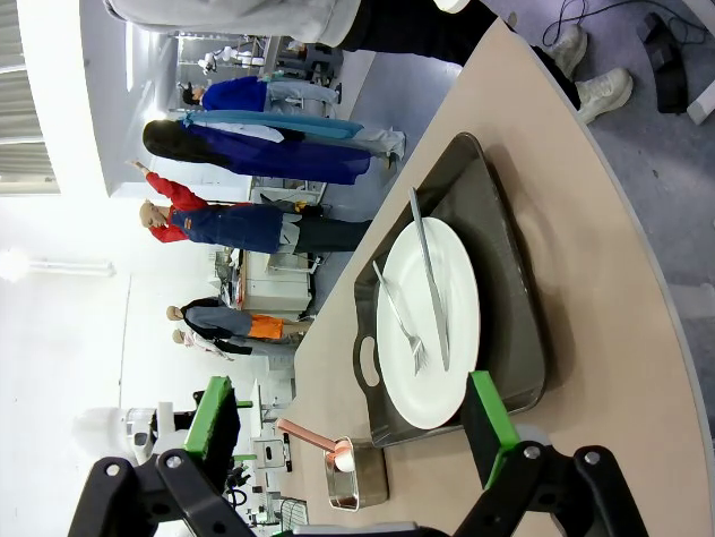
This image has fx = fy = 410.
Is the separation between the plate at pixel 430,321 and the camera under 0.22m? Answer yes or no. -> no
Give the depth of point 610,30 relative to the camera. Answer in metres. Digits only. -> 1.03
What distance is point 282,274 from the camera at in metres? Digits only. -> 4.69
